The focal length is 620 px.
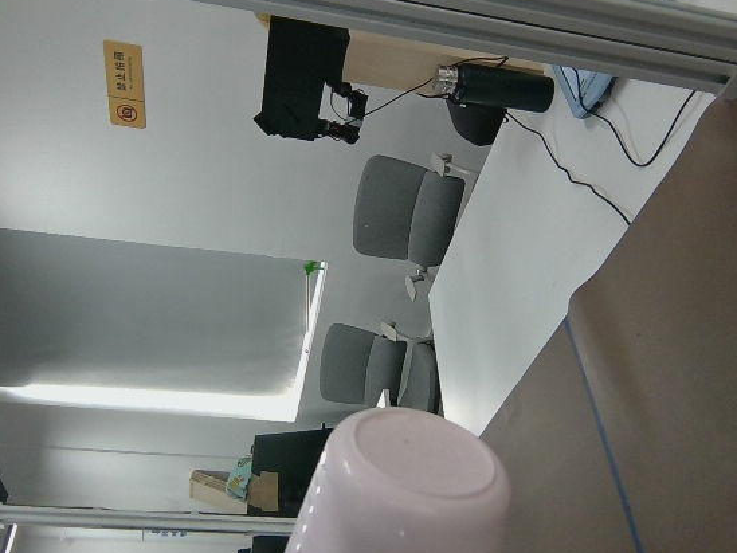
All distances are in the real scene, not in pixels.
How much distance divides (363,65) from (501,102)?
27.9 cm

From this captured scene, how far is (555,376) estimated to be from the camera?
2.830 feet

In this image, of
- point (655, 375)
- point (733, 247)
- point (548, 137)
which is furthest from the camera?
point (548, 137)

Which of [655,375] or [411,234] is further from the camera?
[411,234]

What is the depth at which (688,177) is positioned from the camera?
0.63m

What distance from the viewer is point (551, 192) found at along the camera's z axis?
1.15 meters

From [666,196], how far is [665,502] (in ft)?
1.03

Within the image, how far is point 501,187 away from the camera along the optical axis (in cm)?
139.9

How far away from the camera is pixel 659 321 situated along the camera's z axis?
0.65 metres

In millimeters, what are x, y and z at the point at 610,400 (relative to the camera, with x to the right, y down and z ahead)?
(281, 144, 727)

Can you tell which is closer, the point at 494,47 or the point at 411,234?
the point at 494,47

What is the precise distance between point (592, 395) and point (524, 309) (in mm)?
463

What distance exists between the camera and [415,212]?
2.58m

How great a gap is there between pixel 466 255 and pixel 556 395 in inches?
29.79

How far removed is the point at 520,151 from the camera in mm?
1308

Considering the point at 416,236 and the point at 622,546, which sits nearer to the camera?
the point at 622,546

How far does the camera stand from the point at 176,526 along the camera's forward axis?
1.33 meters

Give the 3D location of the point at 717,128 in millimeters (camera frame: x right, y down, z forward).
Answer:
(332, -141, 591)

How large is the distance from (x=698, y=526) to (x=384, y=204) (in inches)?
82.41

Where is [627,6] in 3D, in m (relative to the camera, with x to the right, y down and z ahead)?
(0.206, -0.215, 0.492)

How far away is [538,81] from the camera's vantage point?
1.18 metres

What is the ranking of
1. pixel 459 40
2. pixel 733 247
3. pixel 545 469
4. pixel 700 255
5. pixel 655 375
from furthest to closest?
pixel 545 469 > pixel 655 375 > pixel 700 255 > pixel 733 247 > pixel 459 40

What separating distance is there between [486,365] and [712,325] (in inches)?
32.11
